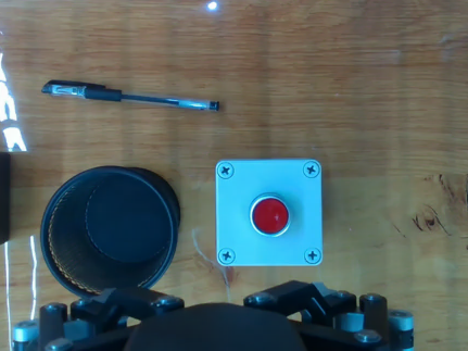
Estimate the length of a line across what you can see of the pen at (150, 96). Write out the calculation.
Physical size ~ 14.7 cm
Edge pixels: (44, 86), (219, 104)
Size in pixels = sqrt((219 - 44)**2 + (104 - 86)**2) = 176 px
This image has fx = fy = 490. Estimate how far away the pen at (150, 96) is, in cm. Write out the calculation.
Distance = focal length * physical size / size in pixels = 490 * 14.7 / 176 = 40.9 cm
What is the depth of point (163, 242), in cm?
40.9
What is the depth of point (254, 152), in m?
0.424
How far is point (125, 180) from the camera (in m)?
0.408
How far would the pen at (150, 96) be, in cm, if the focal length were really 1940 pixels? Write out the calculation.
Distance = focal length * physical size / size in pixels = 1940 * 14.7 / 176 = 162.0 cm
